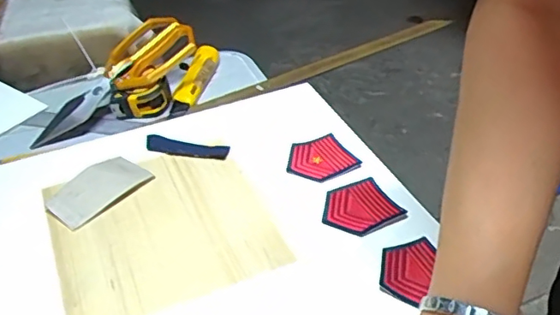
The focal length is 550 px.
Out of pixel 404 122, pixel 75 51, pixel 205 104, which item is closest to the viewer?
pixel 205 104

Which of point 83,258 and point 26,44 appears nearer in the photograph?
point 83,258

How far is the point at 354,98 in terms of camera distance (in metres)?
1.93

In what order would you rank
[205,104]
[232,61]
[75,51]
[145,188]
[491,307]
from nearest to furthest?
1. [491,307]
2. [145,188]
3. [205,104]
4. [232,61]
5. [75,51]

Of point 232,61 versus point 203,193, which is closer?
point 203,193

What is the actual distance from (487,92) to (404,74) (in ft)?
5.71

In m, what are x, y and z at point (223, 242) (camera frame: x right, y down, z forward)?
(-0.053, 0.080, 0.517)

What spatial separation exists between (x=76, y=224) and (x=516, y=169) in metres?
0.39

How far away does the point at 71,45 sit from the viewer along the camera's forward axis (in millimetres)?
856

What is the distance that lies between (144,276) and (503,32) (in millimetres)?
339

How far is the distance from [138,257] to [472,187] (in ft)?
0.97

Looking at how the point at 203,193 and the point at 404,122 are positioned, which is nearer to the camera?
the point at 203,193

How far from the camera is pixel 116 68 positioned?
656 mm

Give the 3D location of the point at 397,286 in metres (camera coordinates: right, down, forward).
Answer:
(0.097, 0.106, 0.453)

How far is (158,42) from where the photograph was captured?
67.4 cm

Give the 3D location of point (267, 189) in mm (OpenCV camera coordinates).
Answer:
(-13, 33, 560)

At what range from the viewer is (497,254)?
0.33 metres

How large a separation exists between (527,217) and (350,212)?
0.697 feet

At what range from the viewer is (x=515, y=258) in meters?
0.33

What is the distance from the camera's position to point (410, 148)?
1.81 meters

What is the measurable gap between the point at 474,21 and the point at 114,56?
1.476 ft

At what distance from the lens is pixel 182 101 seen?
67.6 cm

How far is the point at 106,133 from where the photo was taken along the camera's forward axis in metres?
0.64
